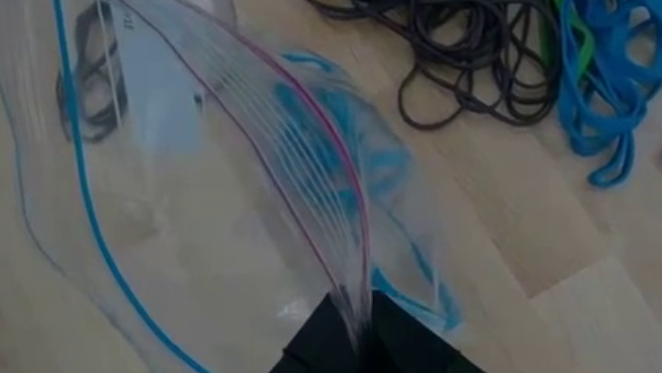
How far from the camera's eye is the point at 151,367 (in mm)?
219

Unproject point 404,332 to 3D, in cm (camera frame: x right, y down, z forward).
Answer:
(1.2, 2.3, 8.0)

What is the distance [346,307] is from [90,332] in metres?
0.180

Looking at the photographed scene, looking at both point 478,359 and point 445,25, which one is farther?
point 445,25

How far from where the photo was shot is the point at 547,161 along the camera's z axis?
24.0 centimetres

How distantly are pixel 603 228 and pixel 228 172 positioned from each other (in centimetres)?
17.1

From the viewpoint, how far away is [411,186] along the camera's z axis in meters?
0.238

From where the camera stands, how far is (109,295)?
22.7 centimetres

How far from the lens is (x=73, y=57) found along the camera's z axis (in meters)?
0.258

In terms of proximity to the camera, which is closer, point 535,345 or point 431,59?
point 535,345

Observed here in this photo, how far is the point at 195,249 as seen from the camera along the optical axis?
232 millimetres

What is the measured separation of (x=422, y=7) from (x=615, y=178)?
11.9 centimetres

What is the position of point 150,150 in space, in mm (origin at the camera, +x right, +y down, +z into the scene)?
(-88, -17, 245)

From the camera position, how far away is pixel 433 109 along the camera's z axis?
247 millimetres

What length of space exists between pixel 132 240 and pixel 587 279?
0.675 ft

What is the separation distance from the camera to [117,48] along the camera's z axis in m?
0.259

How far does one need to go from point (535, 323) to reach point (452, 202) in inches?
2.50

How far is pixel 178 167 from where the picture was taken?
0.242 meters

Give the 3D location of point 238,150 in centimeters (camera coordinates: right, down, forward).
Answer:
(-4.5, -1.7, 24.4)

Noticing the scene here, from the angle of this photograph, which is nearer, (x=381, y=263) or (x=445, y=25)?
(x=381, y=263)

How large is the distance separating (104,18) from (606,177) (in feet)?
0.839
